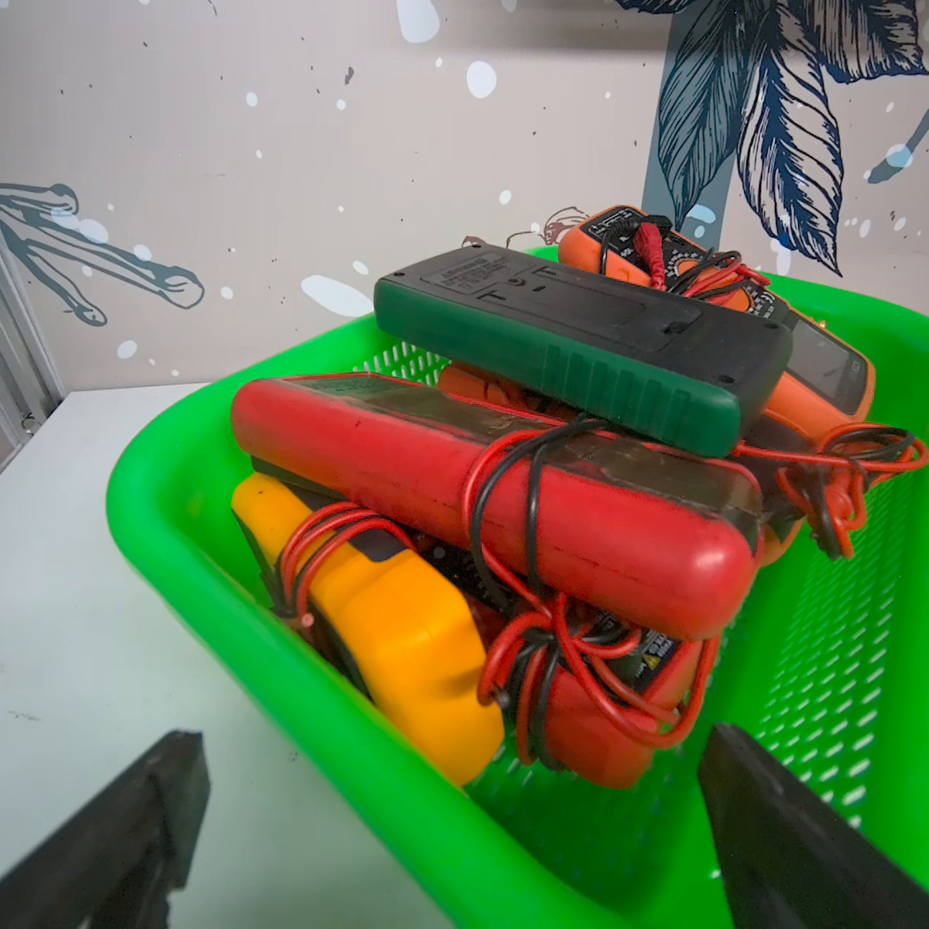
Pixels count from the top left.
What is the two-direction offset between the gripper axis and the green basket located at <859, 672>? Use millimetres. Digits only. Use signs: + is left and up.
[-115, -31]
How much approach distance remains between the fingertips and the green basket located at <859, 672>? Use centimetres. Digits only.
4.4
